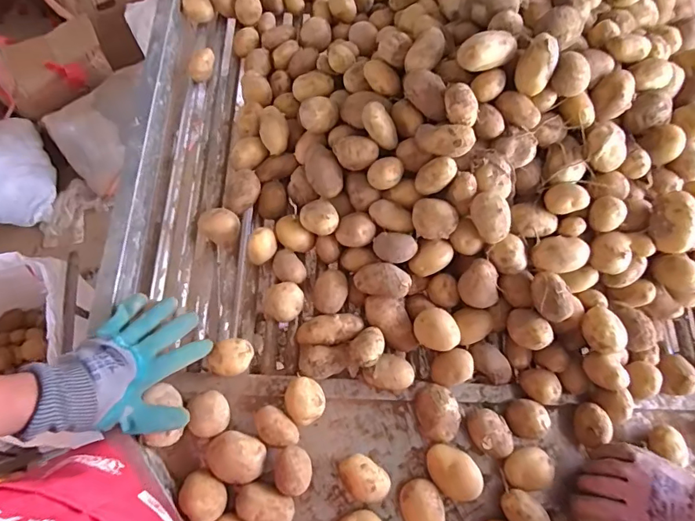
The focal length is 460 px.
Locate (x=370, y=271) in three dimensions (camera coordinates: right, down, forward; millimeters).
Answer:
(28, 13, 559)

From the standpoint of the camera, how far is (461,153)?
0.532 m

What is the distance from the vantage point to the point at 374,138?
565 millimetres

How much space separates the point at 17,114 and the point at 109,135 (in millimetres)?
385

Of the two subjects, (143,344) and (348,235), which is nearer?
(143,344)

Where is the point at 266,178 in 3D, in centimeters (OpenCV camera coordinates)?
(-11.2, -11.4, 63.5)

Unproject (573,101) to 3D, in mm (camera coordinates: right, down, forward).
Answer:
(268, -188, 545)

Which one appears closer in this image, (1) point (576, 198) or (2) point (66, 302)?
(1) point (576, 198)

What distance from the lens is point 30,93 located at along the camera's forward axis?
4.583 feet

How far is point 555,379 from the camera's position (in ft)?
1.794

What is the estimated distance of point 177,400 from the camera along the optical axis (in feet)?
1.698

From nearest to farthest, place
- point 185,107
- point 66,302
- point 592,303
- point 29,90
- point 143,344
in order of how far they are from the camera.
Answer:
point 143,344
point 592,303
point 66,302
point 185,107
point 29,90

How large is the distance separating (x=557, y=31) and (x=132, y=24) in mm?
1625

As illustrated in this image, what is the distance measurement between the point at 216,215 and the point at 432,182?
279 mm

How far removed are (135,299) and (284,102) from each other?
34.4cm

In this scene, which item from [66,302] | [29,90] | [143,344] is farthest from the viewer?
[29,90]

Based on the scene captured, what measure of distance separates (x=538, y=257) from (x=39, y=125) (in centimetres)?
150.6

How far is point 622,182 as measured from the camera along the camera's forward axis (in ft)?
1.810

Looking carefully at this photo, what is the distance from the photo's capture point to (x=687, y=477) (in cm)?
46.5

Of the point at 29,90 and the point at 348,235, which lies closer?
the point at 348,235

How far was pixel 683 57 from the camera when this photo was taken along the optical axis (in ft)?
2.148

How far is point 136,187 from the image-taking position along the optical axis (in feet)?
1.929

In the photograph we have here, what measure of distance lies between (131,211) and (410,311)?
373mm
